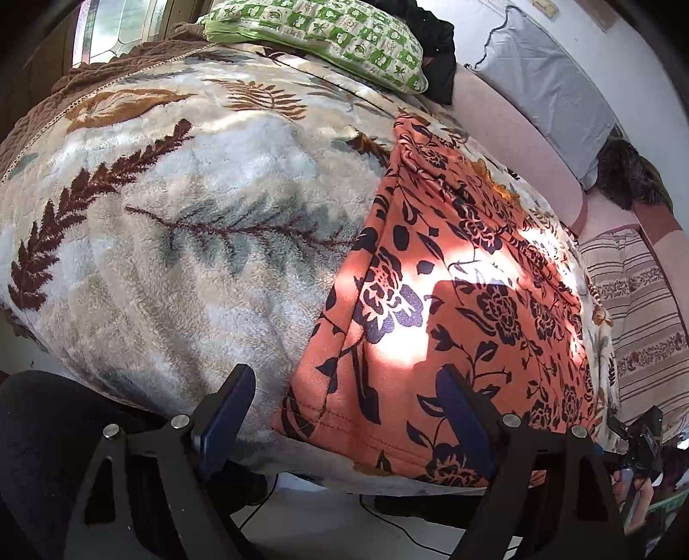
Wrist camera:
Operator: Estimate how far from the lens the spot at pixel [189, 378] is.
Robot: ~11.2 cm
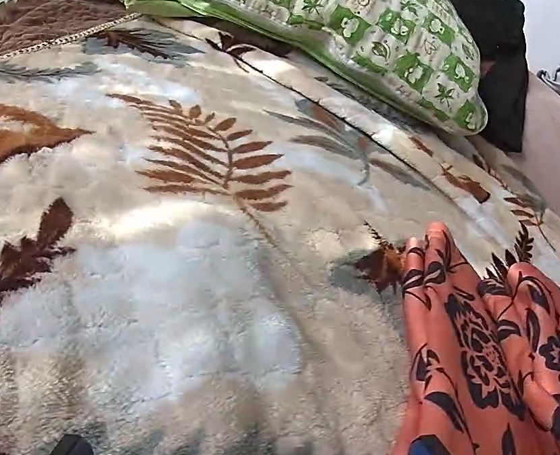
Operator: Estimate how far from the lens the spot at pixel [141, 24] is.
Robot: ~46.8 cm
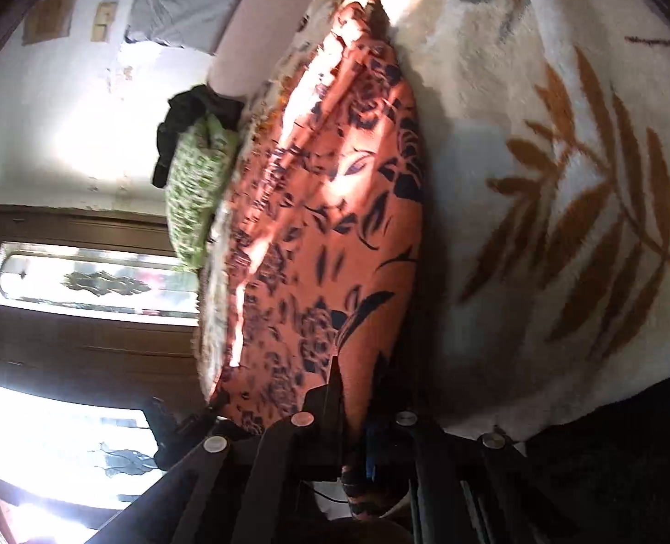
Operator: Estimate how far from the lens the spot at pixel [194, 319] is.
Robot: ~127.8 cm
